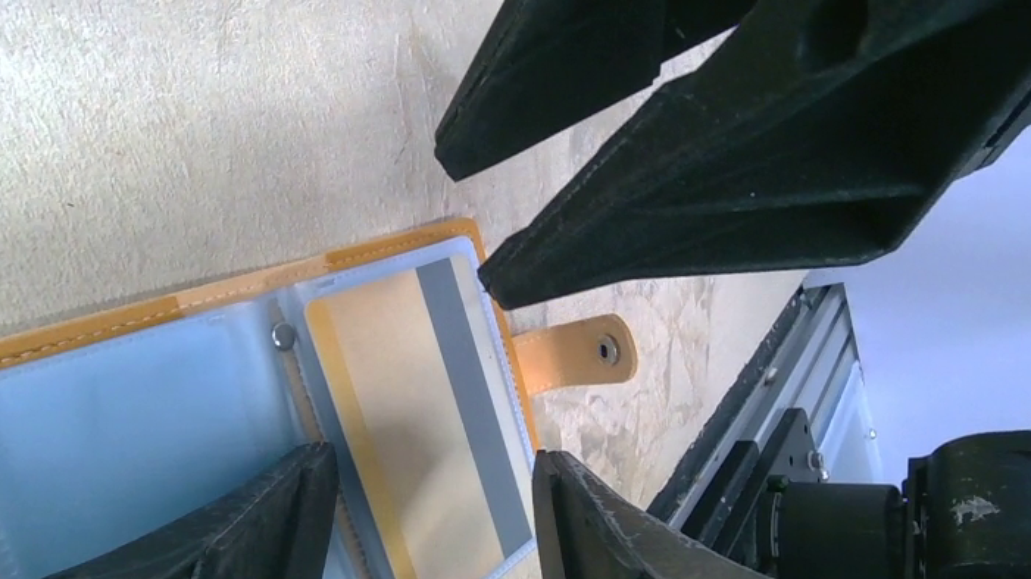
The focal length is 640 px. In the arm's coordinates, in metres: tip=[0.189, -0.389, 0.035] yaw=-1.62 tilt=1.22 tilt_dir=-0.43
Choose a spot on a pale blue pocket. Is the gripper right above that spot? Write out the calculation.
Pale blue pocket: pixel (112, 441)
Where the gripper would land: (400, 462)
Offset right in the picture ≈ -0.065 m
Offset up in the picture ≈ 0.001 m
Picture right, in the arm's axes = (cos(yaw), sin(yaw)) = (cos(-1.62), sin(-1.62)) = (-0.049, -0.999)
Picture up, in the arm's axes = (-sin(yaw), cos(yaw)) = (0.999, -0.049)
Move = offset right * picture right + offset up * picture up = -0.065 * (-0.049, -0.999) + 0.001 * (0.999, -0.049) = (0.004, 0.065) m
Goal = tip + move = (0.189, -0.389) + (0.004, 0.065) = (0.193, -0.324) m
Length of the move = sqrt(0.004^2 + 0.065^2) = 0.065 m
Lined up (within 0.02 m)? 0.065 >= 0.02, so no
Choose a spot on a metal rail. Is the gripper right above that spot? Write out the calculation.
Metal rail: pixel (766, 421)
Where the gripper would land: (400, 462)
Offset right in the picture ≈ 0.312 m
Offset up in the picture ≈ 0.039 m
Picture right, in the arm's axes = (cos(yaw), sin(yaw)) = (cos(-1.62), sin(-1.62)) = (-0.049, -0.999)
Picture up, in the arm's axes = (-sin(yaw), cos(yaw)) = (0.999, -0.049)
Move = offset right * picture right + offset up * picture up = 0.312 * (-0.049, -0.999) + 0.039 * (0.999, -0.049) = (0.024, -0.314) m
Goal = tip + move = (0.189, -0.389) + (0.024, -0.314) = (0.213, -0.703) m
Length of the move = sqrt(0.024^2 + (-0.314)^2) = 0.315 m
Lined up (within 0.02 m)? 0.315 >= 0.02, so no
